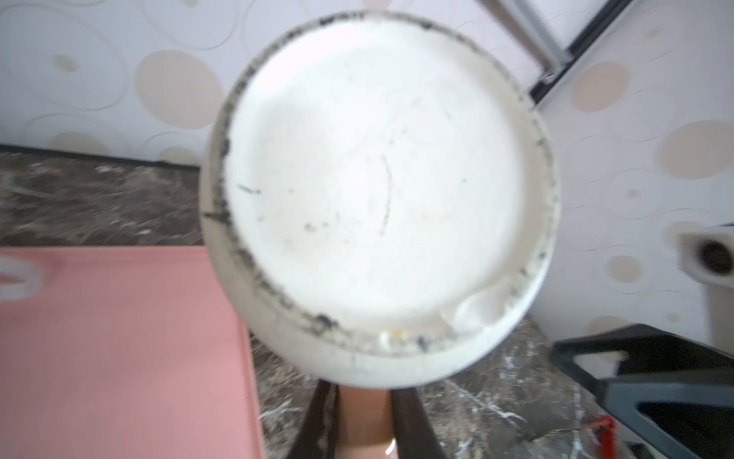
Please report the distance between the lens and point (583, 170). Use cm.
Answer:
Approximately 62.8 centimetres
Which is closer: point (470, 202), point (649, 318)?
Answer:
Point (470, 202)
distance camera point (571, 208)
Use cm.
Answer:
Approximately 64.9 centimetres
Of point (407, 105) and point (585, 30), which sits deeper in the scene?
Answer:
Point (585, 30)
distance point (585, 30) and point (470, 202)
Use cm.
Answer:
Approximately 84.5 centimetres
